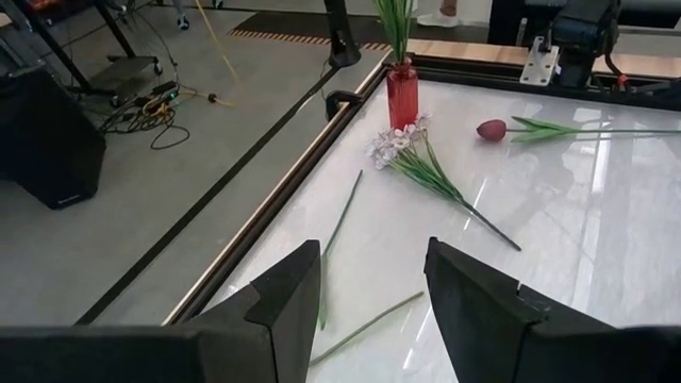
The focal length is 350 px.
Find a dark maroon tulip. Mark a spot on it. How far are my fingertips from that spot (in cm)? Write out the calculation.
Where the fingertips would meet: at (375, 254), depth ≈ 11.0 cm
Dark maroon tulip: at (493, 128), depth ≈ 57.2 cm
Forward = object depth - fingertip depth = 57.2 - 11.0 = 46.2 cm
Right of the fingertips ≈ 23.9 cm
Down from the fingertips ≈ -13.0 cm
Distance = sqrt(forward^2 + right^2 + down^2) = sqrt(46.2^2 + 23.9^2 + (-13.0)^2) = 53.6 cm
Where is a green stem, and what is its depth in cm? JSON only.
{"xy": [330, 351], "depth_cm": 40.2}
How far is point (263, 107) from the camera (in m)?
2.363
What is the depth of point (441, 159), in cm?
57.9
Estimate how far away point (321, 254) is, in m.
0.493
